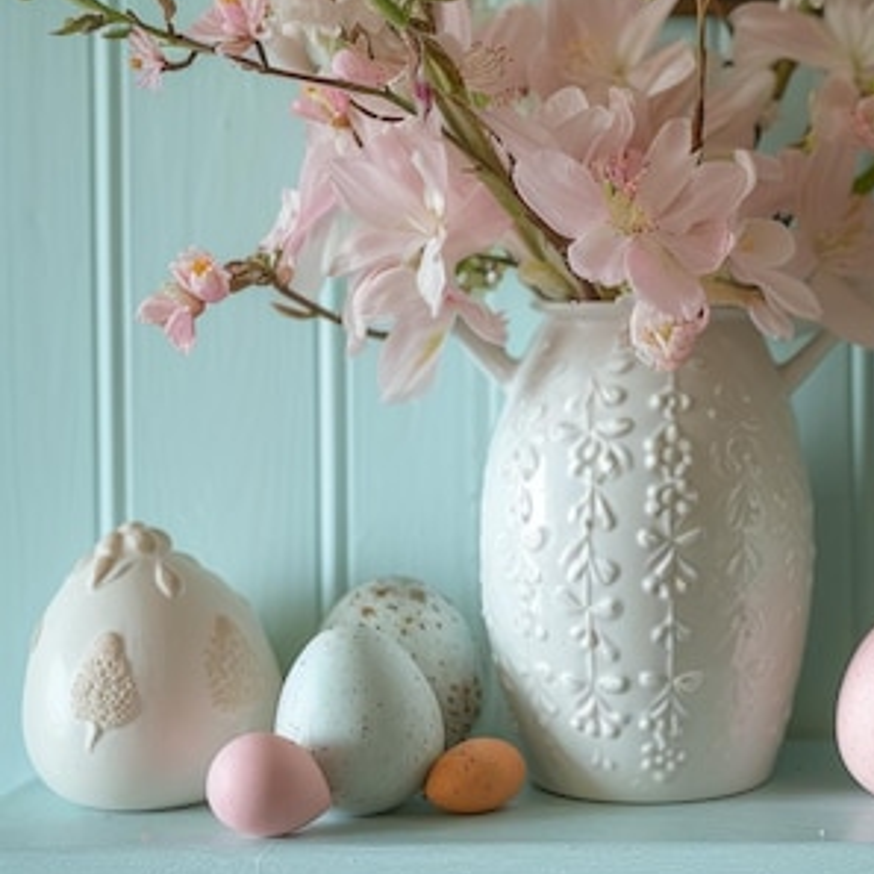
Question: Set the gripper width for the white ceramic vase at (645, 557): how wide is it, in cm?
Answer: about 11.0 centimeters

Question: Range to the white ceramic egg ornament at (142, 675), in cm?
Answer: about 112.1 centimeters

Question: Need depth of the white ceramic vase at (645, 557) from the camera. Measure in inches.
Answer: about 43.8 inches

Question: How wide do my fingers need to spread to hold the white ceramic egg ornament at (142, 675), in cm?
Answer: about 8.4 centimeters

